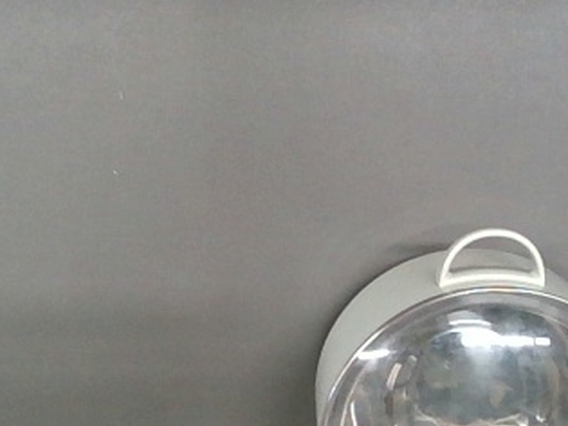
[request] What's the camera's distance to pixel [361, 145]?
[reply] 57.4 centimeters
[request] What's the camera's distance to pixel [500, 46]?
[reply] 55.7 centimeters
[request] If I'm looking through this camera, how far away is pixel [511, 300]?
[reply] 46.7 centimeters
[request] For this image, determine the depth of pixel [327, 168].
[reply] 57.8 centimeters
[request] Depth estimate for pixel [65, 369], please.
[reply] 61.6 centimeters
